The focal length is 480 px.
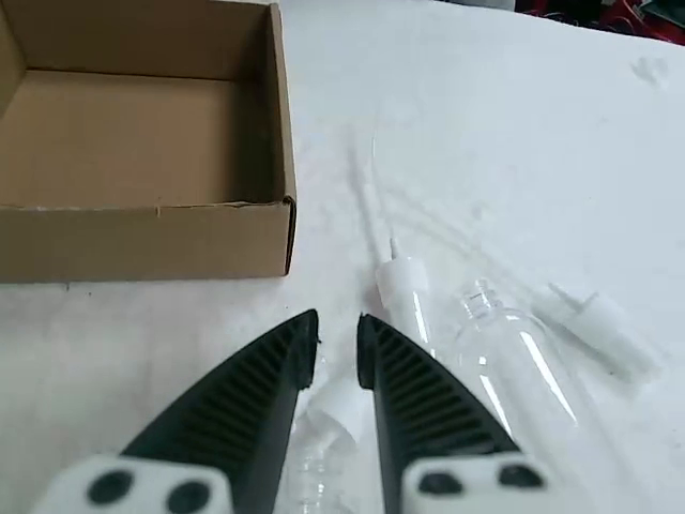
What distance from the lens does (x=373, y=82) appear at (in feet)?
1.07

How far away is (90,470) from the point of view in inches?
2.92

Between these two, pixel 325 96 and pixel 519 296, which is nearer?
pixel 519 296

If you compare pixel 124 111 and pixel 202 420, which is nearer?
pixel 202 420

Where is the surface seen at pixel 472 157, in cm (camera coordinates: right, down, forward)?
(7.3, -6.1, 29.5)

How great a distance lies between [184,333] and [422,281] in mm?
106

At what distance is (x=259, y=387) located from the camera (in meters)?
0.10

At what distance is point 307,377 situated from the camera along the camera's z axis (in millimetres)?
129

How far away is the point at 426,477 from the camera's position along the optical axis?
0.08 meters

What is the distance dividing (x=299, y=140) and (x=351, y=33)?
0.415ft

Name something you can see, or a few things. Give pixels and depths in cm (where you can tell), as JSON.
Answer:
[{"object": "long tube", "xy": [401, 285], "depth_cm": 21.9}, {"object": "clear bottle", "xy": [524, 364]}]

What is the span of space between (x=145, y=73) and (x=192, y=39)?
0.04 meters

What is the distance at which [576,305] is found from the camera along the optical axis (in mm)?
236

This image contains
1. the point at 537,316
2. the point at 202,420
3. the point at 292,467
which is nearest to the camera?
the point at 202,420

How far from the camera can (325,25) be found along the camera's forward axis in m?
0.36

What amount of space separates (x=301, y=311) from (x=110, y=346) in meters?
0.08

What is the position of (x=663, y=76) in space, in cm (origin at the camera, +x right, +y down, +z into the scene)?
(25.0, -14.6, 38.9)

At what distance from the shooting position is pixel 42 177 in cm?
23.5
